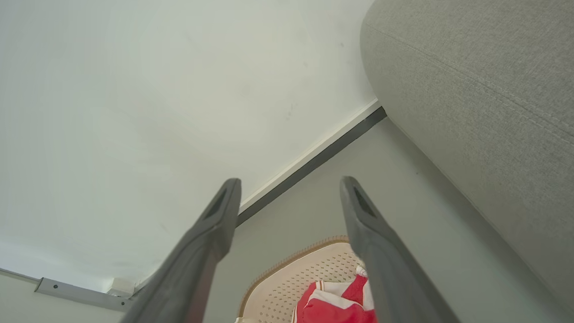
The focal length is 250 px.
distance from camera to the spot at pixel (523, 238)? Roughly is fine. 9 in.
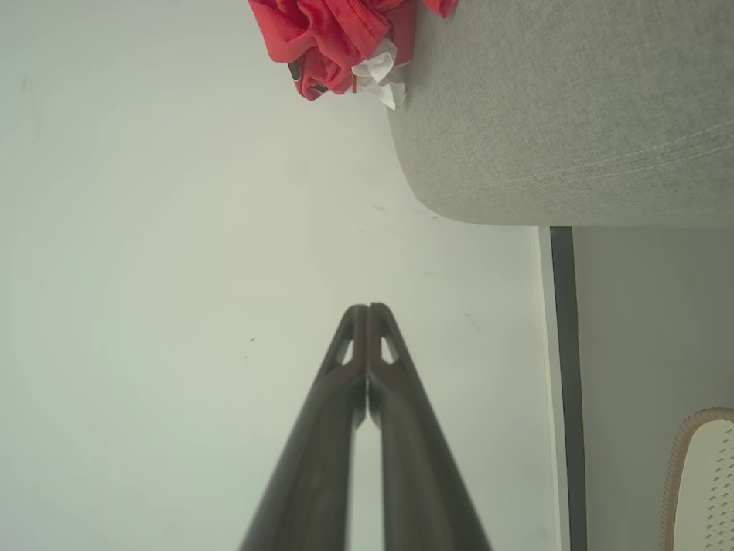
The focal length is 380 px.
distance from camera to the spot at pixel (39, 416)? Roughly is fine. 24 in.
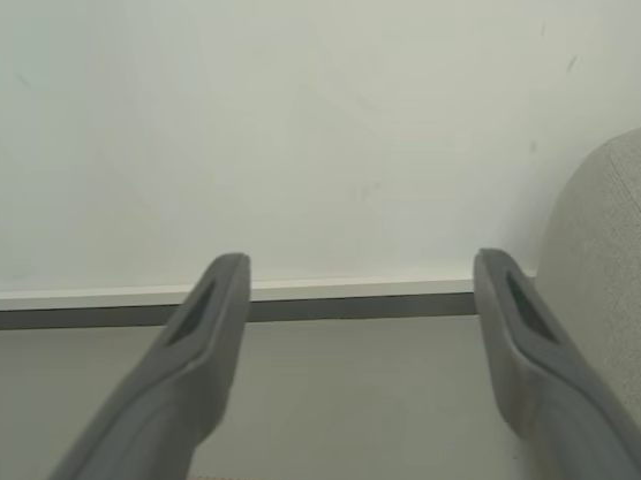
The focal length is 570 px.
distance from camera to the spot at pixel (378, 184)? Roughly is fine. 26 in.
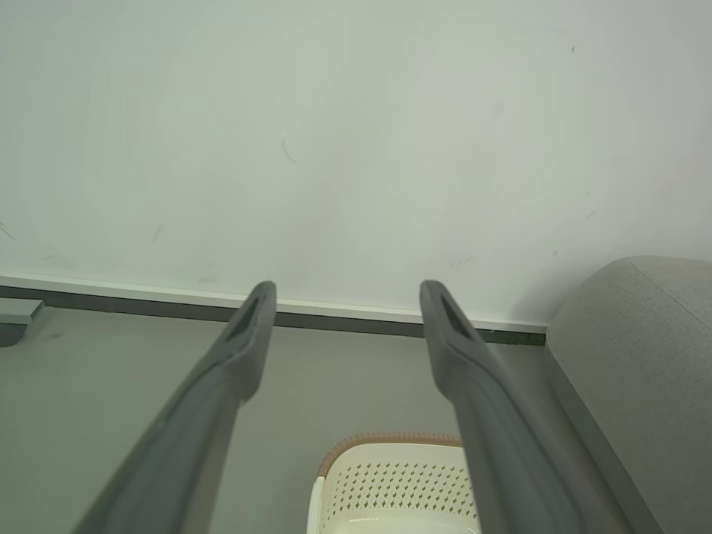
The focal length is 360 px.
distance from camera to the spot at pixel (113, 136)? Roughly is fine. 20 in.
